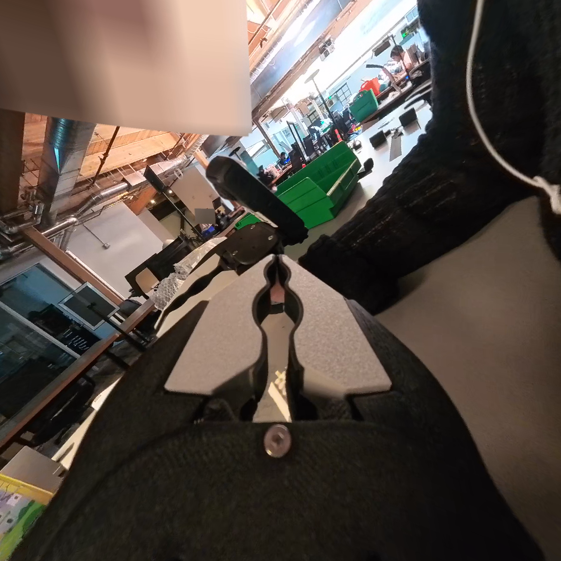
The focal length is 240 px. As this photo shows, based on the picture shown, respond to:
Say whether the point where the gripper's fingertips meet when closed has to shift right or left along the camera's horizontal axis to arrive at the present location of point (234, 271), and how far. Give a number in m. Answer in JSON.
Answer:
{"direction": "left", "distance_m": 0.047}

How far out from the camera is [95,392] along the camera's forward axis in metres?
3.438

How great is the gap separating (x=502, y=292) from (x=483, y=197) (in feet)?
0.325

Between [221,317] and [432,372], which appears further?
[432,372]

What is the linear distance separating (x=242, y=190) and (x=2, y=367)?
6.514m

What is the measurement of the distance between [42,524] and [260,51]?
6193 millimetres

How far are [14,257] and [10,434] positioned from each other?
14.938ft

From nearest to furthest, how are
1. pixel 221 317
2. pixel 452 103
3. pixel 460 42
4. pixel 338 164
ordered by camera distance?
pixel 221 317 < pixel 460 42 < pixel 452 103 < pixel 338 164

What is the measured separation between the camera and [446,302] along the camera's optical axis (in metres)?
0.181

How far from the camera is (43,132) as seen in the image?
3127mm

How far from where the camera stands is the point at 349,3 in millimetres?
4055

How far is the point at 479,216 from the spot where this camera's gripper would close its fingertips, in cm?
19.4

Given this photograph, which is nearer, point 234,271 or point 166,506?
point 166,506

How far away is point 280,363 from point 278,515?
0.212 metres

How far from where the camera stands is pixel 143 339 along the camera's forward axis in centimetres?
381.9

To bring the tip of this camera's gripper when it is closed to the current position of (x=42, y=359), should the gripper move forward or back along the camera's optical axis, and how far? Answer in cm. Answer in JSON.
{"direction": "forward", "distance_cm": 444.4}

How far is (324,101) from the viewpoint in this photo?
189.89 inches

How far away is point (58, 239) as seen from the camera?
4.852 m

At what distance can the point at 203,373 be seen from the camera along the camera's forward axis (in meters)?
0.068

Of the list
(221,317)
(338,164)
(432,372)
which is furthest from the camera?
(338,164)

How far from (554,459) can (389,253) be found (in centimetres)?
16.5

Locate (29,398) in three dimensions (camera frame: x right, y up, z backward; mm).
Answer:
(-2373, -1118, -2222)

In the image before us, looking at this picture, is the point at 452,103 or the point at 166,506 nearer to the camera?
the point at 166,506

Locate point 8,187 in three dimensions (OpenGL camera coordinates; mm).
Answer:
(-3700, 1265, -3200)

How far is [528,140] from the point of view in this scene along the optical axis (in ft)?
0.599

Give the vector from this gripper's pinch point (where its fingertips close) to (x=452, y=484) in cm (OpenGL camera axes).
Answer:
(3.2, -5.4, 10.8)

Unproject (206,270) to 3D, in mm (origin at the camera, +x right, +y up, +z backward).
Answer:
(-81, 11, -257)
